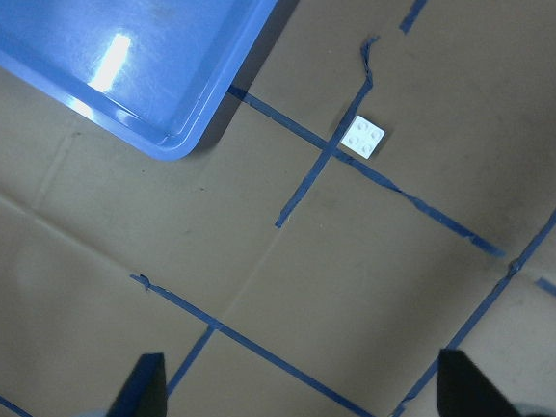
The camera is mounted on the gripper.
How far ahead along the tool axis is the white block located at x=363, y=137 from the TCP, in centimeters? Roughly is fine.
around 30 centimeters
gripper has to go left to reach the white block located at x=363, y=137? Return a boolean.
false
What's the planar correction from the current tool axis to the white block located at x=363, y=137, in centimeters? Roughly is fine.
8 centimeters to the right / 9 centimeters up
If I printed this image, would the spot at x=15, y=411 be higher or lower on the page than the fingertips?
lower
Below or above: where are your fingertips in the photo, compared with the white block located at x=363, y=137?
below
